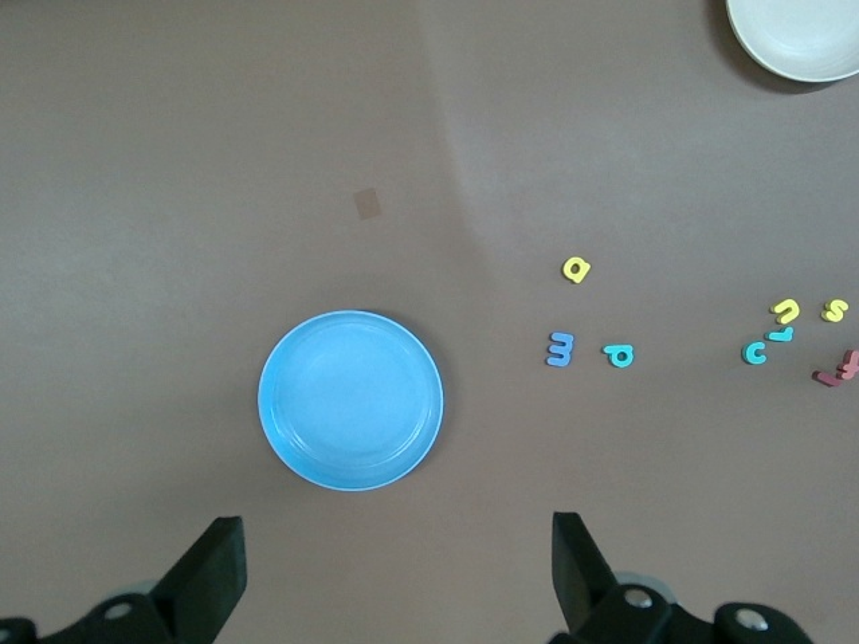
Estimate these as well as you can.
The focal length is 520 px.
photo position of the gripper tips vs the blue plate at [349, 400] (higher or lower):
lower
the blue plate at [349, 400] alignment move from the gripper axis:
left 83 millimeters and down 54 millimeters
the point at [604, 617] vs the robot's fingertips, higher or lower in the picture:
lower
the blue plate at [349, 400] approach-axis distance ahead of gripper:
407 millimeters
